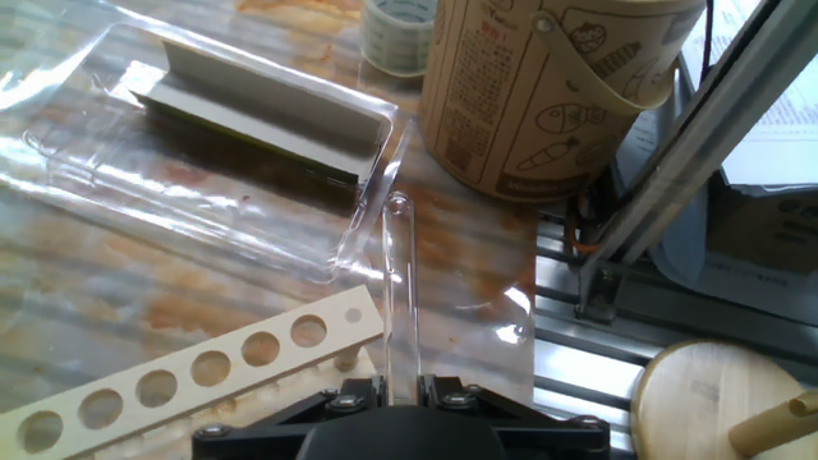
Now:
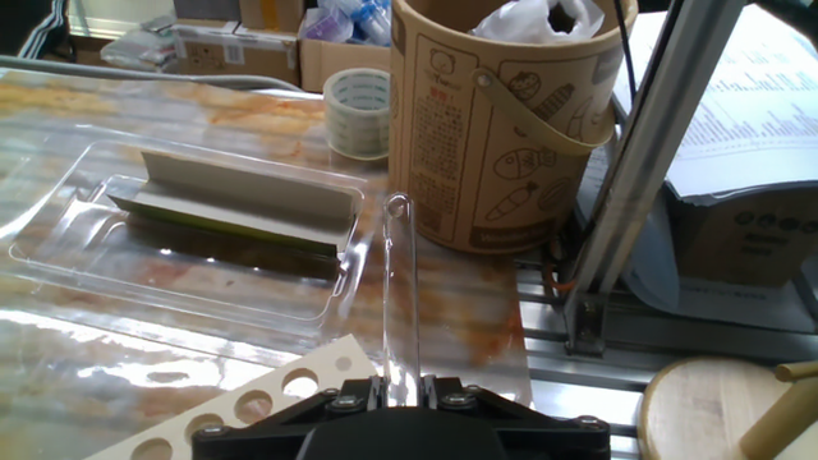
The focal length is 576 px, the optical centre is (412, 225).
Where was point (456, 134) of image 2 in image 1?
[502, 78]
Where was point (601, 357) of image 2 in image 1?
[609, 325]
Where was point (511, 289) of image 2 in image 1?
[531, 242]
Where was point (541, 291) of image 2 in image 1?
[559, 248]
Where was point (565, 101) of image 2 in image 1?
[628, 60]
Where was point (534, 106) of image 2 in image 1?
[594, 61]
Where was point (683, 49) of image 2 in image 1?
[777, 38]
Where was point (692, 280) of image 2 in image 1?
[717, 255]
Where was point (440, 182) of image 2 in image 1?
[475, 123]
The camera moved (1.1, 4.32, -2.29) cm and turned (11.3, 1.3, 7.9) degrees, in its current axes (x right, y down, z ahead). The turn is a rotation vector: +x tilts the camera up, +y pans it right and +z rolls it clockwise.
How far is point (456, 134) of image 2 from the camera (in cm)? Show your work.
Match in image 1: (502, 78)
Lens distortion: small
Corrected for the turn = (502, 78) rotated by (-11.3, -1.3, -7.9) degrees = (473, 185)
Parallax in y = 185 - 134 = 51 px
Pixels from centre = 185 - 225 = -40 px
Depth = (focal length * move down - pixels from centre * move ahead) / parallax = (576 * 4.32 - (-40) * (-2.29)) / 51 = (2488.32 - 91.6) / 51 = 2396.72 / 51 = 47.0 cm
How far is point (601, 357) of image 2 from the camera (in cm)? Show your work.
Match in image 1: (609, 325)
Lens distortion: small
Corrected for the turn = (609, 325) rotated by (-11.3, -1.3, -7.9) degrees = (625, 417)
Parallax in y = 417 - 357 = 60 px
Pixels from centre = 417 - 225 = 192 px
Depth = (focal length * move down - pixels from centre * move ahead) / parallax = (576 * 4.32 - 192 * (-2.29)) / 60 = (2488.32 - (-439.68)) / 60 = 2928 / 60 = 48.8 cm
